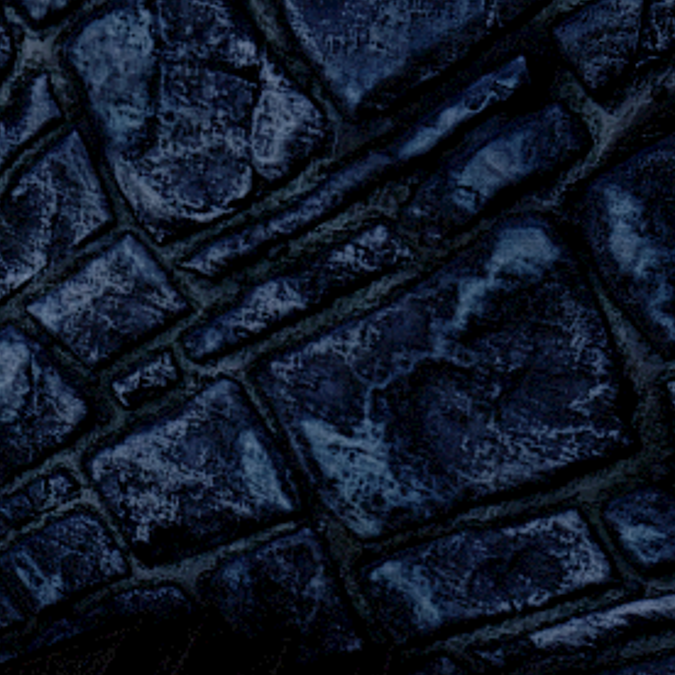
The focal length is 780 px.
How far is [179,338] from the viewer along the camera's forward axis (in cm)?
284

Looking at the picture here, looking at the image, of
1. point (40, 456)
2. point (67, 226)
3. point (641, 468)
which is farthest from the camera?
point (40, 456)

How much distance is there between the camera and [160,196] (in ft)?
8.68

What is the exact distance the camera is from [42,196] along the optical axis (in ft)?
9.05

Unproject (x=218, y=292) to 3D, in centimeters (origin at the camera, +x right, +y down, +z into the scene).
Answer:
(-43, -16, 273)

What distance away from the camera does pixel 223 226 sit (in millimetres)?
2632

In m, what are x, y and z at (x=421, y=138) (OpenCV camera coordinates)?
(0.23, -0.60, 2.38)

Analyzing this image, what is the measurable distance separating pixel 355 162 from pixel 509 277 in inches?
22.9

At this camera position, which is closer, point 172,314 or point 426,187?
point 426,187

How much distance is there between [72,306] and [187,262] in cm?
55

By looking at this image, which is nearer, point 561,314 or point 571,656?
point 561,314

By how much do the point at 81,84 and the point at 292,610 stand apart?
7.07 feet

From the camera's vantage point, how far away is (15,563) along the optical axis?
350 centimetres

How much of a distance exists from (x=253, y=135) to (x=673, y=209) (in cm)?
123

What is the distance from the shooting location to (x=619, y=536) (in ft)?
8.89

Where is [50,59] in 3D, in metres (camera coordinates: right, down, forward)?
(-1.01, -0.97, 2.55)

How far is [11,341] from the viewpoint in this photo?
3.04 m

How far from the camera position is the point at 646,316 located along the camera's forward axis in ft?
7.98

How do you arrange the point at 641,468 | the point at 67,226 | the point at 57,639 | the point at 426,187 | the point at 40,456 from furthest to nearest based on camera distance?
the point at 57,639 → the point at 40,456 → the point at 67,226 → the point at 641,468 → the point at 426,187

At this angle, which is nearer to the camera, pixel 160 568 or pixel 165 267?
pixel 165 267

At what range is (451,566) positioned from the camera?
9.55ft

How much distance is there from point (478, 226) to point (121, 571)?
2.11 meters

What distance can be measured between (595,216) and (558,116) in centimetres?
30
